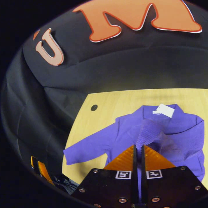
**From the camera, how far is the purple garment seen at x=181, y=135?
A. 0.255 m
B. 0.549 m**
A.

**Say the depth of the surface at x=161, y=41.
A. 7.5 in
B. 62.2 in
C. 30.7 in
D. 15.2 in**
A.

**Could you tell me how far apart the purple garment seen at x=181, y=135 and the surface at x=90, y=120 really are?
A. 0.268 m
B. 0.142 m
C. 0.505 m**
C.

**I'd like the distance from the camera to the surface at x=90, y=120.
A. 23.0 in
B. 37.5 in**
A.

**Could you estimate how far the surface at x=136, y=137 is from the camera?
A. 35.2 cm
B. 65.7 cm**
A.

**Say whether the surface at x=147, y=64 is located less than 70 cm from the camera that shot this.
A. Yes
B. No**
A.

